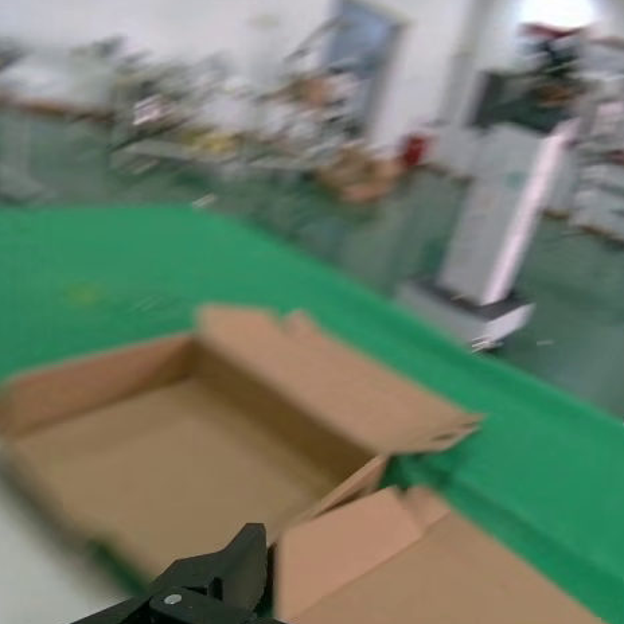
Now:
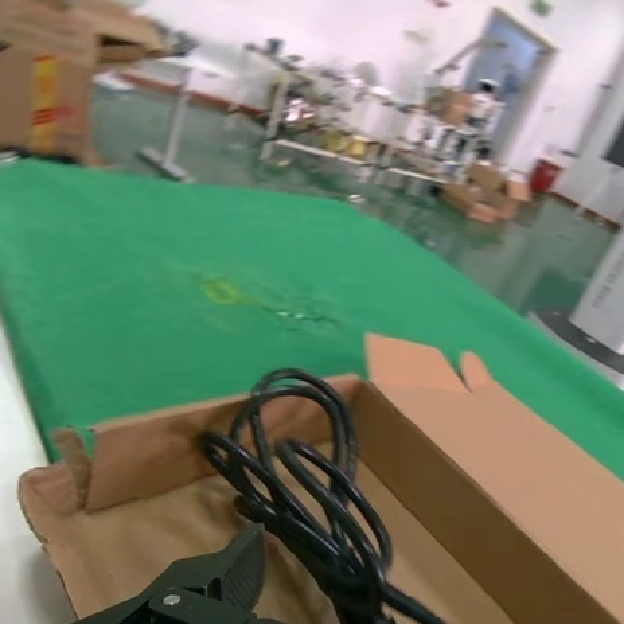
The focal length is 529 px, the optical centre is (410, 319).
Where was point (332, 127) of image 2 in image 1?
[185, 126]
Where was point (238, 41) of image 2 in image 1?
[69, 43]
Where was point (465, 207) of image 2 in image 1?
[336, 191]
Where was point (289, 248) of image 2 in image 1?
[140, 254]
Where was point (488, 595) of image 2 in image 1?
[292, 455]
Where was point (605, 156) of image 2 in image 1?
[470, 123]
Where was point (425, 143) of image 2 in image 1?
[288, 131]
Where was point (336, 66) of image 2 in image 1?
[187, 60]
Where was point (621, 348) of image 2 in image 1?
[485, 301]
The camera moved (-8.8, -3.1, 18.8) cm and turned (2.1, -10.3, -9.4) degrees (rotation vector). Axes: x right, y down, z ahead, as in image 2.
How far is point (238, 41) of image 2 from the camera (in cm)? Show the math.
In image 1: (69, 43)
Lens distortion: small
Corrected for the turn = (69, 43) rotated by (-2.1, 10.3, 9.4) degrees = (237, 50)
Shift in y = 50 − 41 = 9 px, too small to triangulate
Depth ≈ 427.6 cm
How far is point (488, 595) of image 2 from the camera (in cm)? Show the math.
In image 1: (292, 455)
Lens distortion: small
Corrected for the turn = (292, 455) rotated by (-2.1, 10.3, 9.4) degrees = (366, 459)
Shift in y = 459 − 595 = -136 px
Pixels from centre = 459 − 319 = 140 px
Depth = (focal length × move down − pixels from centre × move ahead) / shift = (529 × (-3.1) − 140 × 18.8) / (-136) = (-1639.9 − 2632) / (-136) = -4271.9 / (-136) = 31.4 cm
